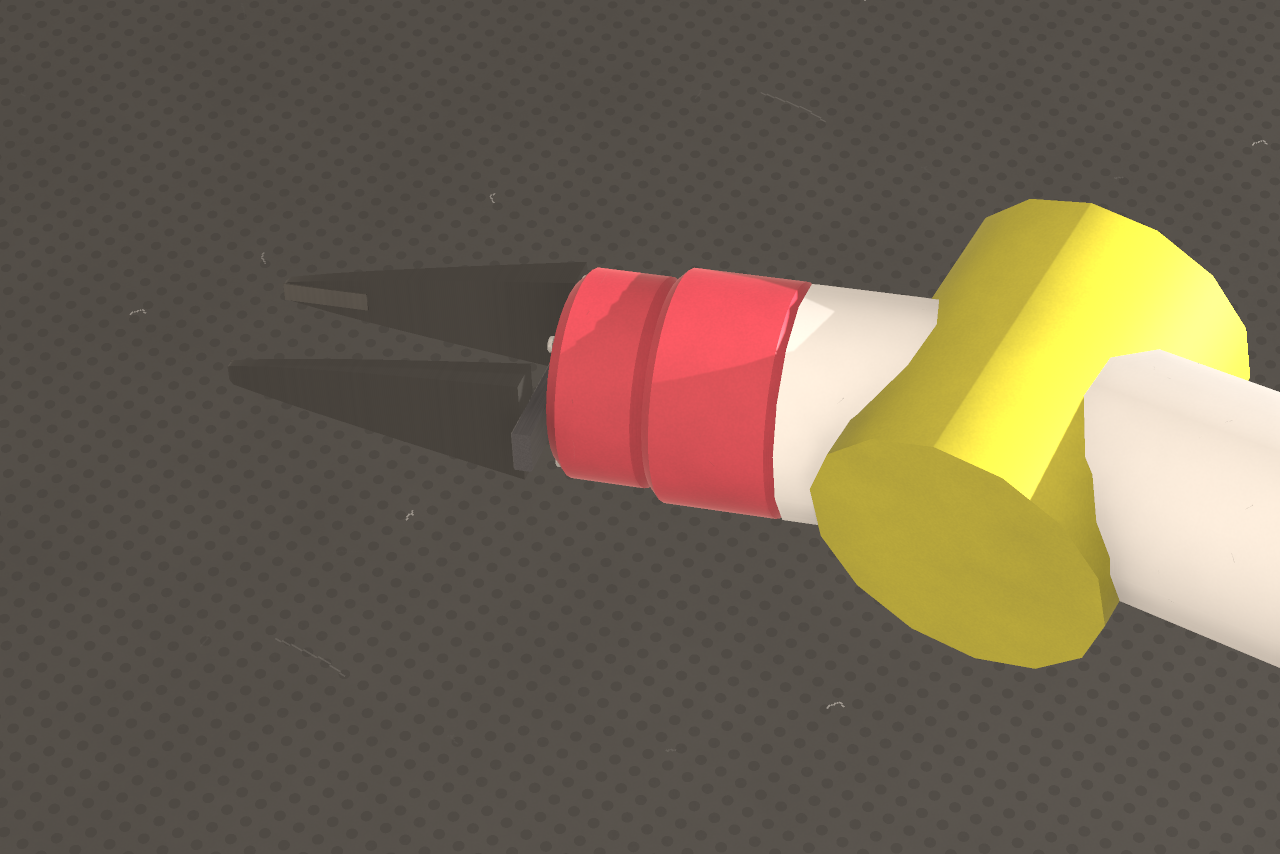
Give me the range from the camera to the surface at (204, 287).
Answer: ~4.4 ft.
depth of the surface at (287, 546)
Answer: ~4.1 ft.
Need depth of the surface at (532, 99) from the camera.
Answer: ~4.6 ft.
